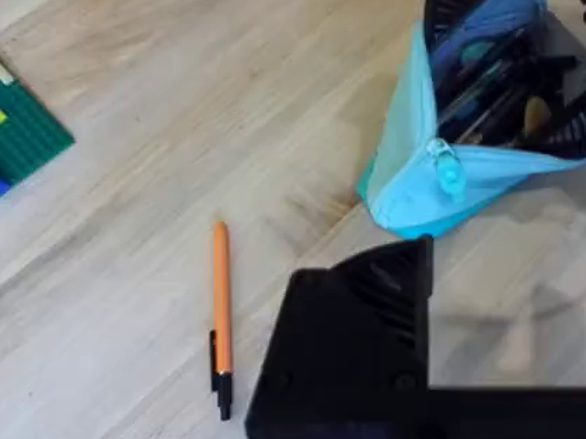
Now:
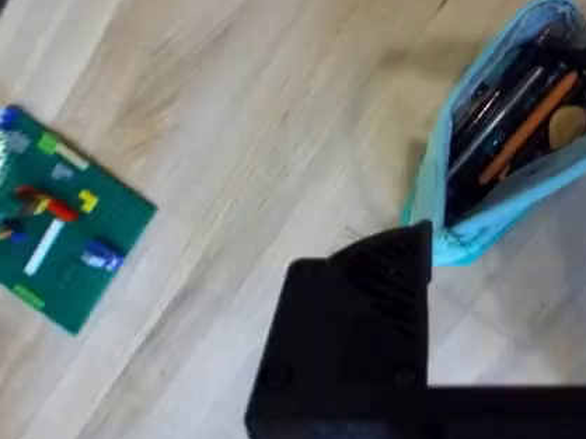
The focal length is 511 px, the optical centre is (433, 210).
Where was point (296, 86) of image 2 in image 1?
[275, 50]
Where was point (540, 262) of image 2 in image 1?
[500, 254]
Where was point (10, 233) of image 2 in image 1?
out of view
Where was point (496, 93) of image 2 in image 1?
[475, 70]
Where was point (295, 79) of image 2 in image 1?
[275, 44]
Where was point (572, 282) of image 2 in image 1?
[532, 279]
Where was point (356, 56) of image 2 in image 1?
[341, 36]
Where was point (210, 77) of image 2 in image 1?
[188, 28]
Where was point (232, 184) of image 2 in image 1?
[176, 127]
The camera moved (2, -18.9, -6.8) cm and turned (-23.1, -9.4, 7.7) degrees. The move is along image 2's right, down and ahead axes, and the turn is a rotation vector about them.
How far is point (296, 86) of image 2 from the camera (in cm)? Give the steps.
In image 1: (275, 50)
Lens distortion: small
Without the rotation = (275, 50) rotated by (23.1, 9.4, -7.7) degrees = (299, -186)
Parallax in y = -186 - 86 = -272 px
Pixels from centre = -186 - 210 = -396 px
Depth = (focal length * move down - pixels from centre * move ahead) / parallax = (511 * (-18.9) - (-396) * (-6.8)) / (-272) = (-9657.9 - 2692.8) / (-272) = -12350.7 / (-272) = 45.4 cm
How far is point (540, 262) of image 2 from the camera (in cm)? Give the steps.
In image 1: (500, 254)
Lens distortion: small
Without the rotation = (500, 254) rotated by (23.1, 9.4, -7.7) degrees = (586, 23)
Parallax in y = 23 - 262 = -239 px
Pixels from centre = 23 - 210 = -187 px
Depth = (focal length * move down - pixels from centre * move ahead) / parallax = (511 * (-18.9) - (-187) * (-6.8)) / (-239) = (-9657.9 - 1271.6) / (-239) = -10929.5 / (-239) = 45.7 cm
